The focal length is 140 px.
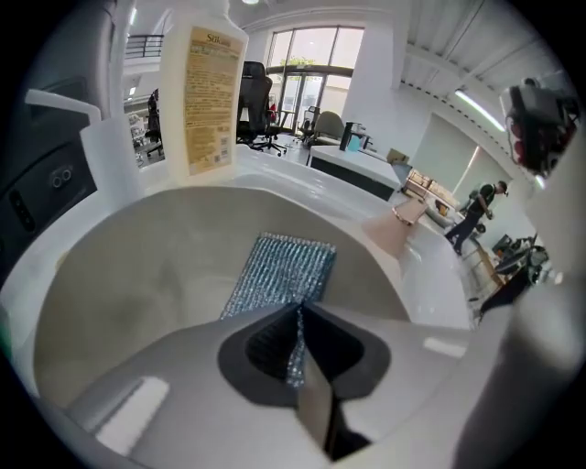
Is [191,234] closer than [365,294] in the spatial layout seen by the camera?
No

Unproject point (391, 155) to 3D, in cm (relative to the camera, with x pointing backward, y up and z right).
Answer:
(-289.2, 205.9, 248.2)

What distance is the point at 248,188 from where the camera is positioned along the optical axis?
144 millimetres

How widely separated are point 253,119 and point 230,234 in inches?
72.71

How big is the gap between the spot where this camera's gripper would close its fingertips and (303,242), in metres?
0.051

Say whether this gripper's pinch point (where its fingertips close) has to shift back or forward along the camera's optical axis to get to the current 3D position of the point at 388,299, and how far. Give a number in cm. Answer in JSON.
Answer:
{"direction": "back", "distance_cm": 2.1}

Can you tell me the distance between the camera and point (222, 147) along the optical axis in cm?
16.2

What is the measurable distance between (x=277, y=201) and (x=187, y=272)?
143 mm

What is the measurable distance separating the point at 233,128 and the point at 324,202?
17.5cm

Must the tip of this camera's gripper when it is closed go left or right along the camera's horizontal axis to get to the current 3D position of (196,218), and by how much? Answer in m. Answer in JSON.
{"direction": "left", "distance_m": 0.123}

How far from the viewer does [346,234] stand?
0.399ft

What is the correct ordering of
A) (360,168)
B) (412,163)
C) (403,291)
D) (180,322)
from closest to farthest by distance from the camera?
1. (403,291)
2. (180,322)
3. (360,168)
4. (412,163)

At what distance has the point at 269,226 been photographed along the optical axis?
146 mm

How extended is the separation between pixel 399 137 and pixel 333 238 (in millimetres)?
4666

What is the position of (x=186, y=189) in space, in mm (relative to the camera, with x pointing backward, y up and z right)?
(-126, 50, -123)

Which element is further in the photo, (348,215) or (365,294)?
(348,215)

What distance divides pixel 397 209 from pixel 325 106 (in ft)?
17.476

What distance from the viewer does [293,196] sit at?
20.0 cm

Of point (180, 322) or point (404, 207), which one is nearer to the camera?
point (180, 322)

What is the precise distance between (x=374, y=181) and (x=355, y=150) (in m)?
0.656

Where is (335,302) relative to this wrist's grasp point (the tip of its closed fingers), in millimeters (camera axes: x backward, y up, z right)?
(-12, -13, 30)

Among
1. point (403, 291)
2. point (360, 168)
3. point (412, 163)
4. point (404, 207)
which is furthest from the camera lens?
point (412, 163)

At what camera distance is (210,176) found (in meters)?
0.169

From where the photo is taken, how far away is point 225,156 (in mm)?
175

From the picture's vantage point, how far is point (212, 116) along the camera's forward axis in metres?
0.124

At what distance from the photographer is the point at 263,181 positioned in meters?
0.216

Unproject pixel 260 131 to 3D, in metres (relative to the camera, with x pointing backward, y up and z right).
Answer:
(-1.531, 1.344, -0.472)
